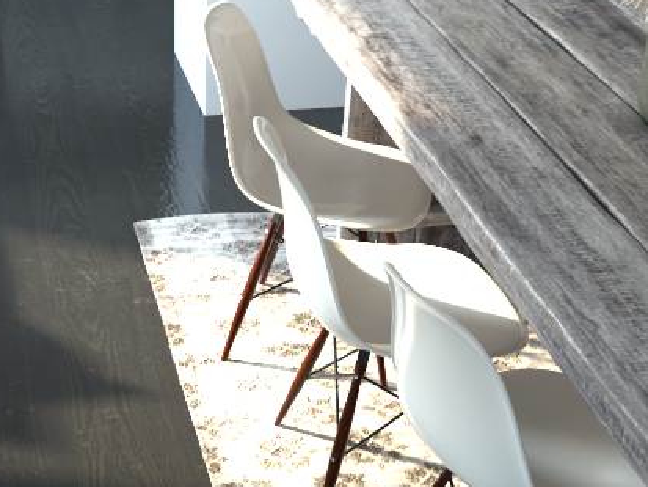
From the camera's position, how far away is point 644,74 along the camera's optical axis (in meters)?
2.67

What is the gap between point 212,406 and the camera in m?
3.17

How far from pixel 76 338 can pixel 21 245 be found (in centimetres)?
52

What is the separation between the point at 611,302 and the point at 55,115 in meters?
2.87

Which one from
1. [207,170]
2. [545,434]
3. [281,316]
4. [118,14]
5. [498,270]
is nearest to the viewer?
[498,270]

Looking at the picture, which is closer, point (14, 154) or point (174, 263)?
point (174, 263)

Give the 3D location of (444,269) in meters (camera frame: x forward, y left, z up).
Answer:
(2.93, -0.25, -0.05)

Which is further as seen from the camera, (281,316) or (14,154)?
(14,154)

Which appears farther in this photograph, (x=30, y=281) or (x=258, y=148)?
(x=30, y=281)

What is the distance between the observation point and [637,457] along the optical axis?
1.83 metres

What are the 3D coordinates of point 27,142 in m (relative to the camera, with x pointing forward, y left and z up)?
(4.41, 0.95, 0.33)

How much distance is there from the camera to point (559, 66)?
9.73 feet

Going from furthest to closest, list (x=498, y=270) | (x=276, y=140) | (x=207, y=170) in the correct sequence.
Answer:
1. (x=207, y=170)
2. (x=276, y=140)
3. (x=498, y=270)

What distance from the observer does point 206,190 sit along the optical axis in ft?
13.7

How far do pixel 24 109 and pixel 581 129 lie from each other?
2472 mm

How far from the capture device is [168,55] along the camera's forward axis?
5.14 m

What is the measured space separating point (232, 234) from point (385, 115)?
47.0 inches

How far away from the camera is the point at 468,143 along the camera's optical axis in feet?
8.52

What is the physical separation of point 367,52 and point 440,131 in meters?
0.42

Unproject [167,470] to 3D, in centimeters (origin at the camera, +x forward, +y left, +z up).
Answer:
(295, 33, -49)

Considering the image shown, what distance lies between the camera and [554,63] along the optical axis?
298 centimetres

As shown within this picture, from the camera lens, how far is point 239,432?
3.08 m

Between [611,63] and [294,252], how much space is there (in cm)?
83
